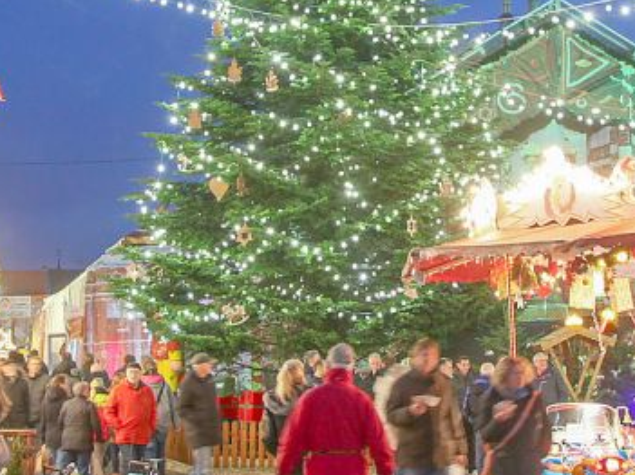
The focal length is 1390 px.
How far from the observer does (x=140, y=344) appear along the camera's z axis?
125 feet

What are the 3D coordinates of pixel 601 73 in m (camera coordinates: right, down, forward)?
(6.71, -3.93, 34.10)

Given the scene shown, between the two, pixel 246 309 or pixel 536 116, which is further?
pixel 536 116

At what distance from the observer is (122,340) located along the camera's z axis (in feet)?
124

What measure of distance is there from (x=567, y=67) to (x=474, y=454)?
1649 cm

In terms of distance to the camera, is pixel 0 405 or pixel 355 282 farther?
pixel 355 282

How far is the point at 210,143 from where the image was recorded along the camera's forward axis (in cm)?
2289

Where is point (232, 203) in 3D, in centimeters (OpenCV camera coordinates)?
(-136, -55, 2221)

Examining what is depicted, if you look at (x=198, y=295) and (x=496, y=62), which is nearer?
(x=198, y=295)

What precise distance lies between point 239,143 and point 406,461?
40.4 feet

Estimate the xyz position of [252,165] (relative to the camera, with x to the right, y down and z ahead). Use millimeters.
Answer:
(-1038, -1149, 22042)

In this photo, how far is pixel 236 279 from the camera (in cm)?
2214

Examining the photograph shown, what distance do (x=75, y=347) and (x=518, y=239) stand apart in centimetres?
2991

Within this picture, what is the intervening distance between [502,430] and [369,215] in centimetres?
1130

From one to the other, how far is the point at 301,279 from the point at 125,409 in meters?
6.07

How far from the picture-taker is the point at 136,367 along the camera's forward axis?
16.7m

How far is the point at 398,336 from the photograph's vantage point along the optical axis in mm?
21962

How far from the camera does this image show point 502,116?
32.3 meters

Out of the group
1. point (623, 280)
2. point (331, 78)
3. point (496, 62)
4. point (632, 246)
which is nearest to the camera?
point (632, 246)

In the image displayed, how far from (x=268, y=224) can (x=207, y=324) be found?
75.5 inches

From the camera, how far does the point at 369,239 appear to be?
2227 cm

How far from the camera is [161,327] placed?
73.7 ft

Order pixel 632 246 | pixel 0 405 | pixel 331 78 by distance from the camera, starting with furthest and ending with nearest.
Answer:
pixel 331 78 → pixel 632 246 → pixel 0 405
